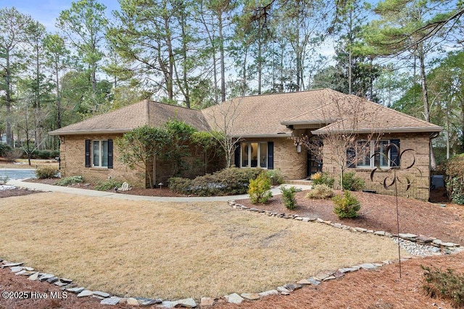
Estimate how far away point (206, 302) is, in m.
3.418
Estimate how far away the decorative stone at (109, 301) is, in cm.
335.5
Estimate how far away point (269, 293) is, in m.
3.674
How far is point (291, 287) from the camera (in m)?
3.838
